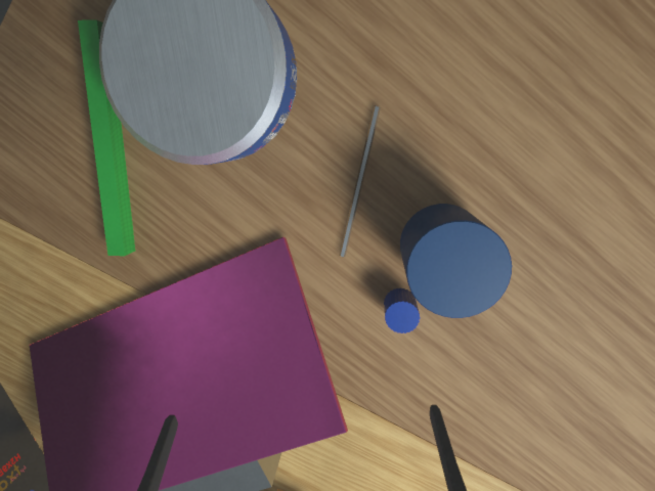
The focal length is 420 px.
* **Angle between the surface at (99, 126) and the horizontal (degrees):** 0
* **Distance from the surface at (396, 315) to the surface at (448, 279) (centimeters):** 4.4
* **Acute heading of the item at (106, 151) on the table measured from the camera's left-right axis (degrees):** 90
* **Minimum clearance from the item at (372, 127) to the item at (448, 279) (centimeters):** 2.6
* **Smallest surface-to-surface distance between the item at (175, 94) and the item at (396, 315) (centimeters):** 10.3
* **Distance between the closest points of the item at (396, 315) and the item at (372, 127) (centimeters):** 3.2
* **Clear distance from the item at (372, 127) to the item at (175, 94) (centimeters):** 3.9
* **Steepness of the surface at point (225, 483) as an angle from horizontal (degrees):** 0
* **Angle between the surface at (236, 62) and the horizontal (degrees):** 0
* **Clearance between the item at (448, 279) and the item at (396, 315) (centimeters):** 0.9
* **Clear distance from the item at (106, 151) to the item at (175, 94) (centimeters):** 1.2
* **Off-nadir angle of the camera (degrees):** 16
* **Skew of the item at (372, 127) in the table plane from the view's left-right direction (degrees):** 78
